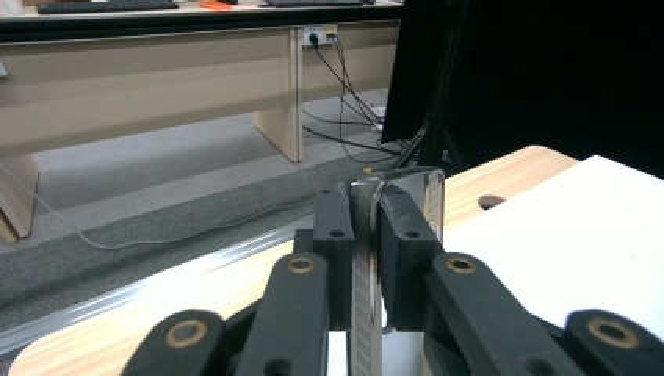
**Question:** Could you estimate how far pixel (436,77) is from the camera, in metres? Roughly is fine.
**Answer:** 1.40 m

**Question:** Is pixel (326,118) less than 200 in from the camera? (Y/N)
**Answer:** Y

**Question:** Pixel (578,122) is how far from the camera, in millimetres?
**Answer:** 1042 mm

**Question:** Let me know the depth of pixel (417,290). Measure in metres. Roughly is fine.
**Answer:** 0.08 m

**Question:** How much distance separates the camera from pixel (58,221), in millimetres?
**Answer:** 1438 mm

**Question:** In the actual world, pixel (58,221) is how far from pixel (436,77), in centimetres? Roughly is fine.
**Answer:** 171 cm

